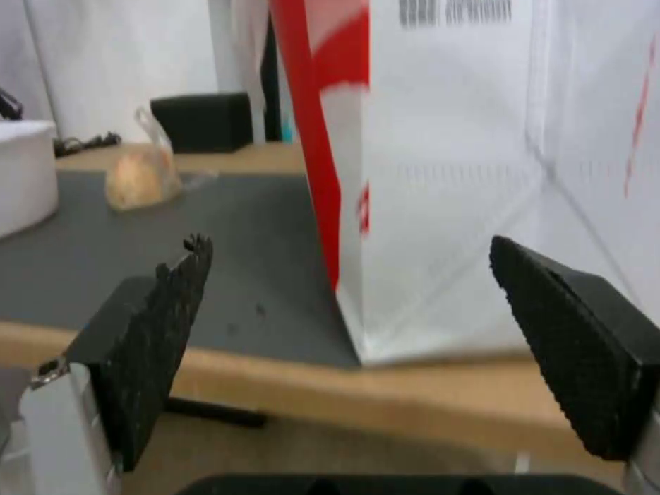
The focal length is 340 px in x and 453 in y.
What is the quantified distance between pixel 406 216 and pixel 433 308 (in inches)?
1.87

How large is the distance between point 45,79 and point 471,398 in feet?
4.155

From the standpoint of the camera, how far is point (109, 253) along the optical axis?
0.414 metres

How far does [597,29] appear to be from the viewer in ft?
0.560

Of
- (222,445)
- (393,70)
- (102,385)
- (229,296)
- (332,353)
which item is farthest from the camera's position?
(222,445)

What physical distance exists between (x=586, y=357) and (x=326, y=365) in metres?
0.160

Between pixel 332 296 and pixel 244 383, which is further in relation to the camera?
pixel 332 296

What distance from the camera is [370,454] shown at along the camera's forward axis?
109.3 cm

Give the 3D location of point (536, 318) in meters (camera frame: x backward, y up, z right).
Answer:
(-0.101, -0.016, 0.061)

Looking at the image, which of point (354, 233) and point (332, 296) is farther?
point (332, 296)

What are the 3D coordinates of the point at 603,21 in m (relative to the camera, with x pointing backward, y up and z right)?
(-0.170, 0.084, 0.135)

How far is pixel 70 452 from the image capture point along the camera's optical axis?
0.061 meters

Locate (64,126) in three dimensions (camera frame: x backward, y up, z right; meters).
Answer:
(-1.022, 0.274, -0.799)

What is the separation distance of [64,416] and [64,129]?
125.5cm

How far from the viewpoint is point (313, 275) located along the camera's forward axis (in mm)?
320

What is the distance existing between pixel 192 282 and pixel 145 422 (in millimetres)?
38

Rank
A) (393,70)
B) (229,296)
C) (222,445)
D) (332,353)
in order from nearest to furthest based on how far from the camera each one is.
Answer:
(393,70) < (332,353) < (229,296) < (222,445)

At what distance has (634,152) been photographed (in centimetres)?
18.8

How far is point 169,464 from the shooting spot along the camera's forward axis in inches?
44.47

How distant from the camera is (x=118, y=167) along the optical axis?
494 mm

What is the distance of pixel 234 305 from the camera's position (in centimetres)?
29.0
